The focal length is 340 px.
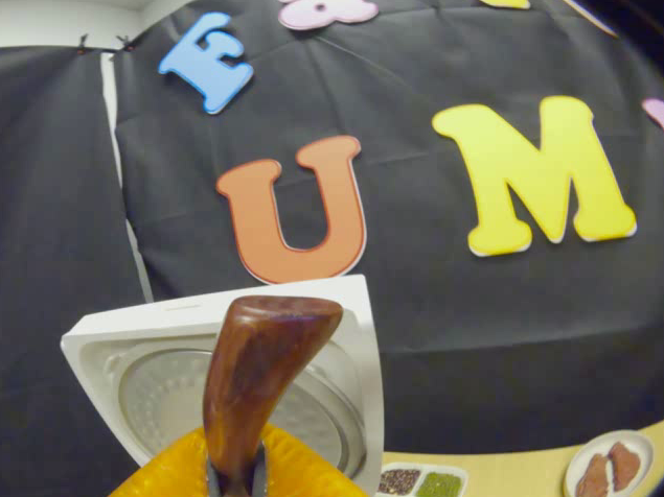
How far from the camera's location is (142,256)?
0.694 m

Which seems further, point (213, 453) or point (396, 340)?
point (396, 340)

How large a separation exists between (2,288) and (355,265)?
745 mm

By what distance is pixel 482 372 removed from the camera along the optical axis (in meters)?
0.513

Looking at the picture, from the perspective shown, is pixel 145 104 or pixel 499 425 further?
pixel 145 104

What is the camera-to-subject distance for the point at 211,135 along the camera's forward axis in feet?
2.105

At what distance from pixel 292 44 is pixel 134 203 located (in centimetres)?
55.6

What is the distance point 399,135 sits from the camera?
1.822 ft

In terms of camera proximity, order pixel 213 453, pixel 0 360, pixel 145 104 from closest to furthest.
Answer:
pixel 213 453 → pixel 0 360 → pixel 145 104

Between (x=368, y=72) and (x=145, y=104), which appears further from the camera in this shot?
(x=145, y=104)

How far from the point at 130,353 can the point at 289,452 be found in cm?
12.1

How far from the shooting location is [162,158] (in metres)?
0.671

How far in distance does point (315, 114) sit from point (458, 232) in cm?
34.1

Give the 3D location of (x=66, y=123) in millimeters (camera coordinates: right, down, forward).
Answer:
(-615, -396, 599)

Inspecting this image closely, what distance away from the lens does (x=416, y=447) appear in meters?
0.544

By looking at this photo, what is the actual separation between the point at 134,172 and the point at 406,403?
0.818 meters

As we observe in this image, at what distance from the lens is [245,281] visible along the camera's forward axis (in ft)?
2.088

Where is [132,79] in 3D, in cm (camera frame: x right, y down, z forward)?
(-47.5, -54.7, 68.8)

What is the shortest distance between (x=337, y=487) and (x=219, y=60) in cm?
82.5

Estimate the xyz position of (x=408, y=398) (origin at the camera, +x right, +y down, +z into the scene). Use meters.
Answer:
(0.157, 0.295, 0.553)

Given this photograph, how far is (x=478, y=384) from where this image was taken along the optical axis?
1.686 ft

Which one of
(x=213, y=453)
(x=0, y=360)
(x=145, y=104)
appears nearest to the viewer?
(x=213, y=453)

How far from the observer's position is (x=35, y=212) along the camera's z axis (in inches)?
21.04
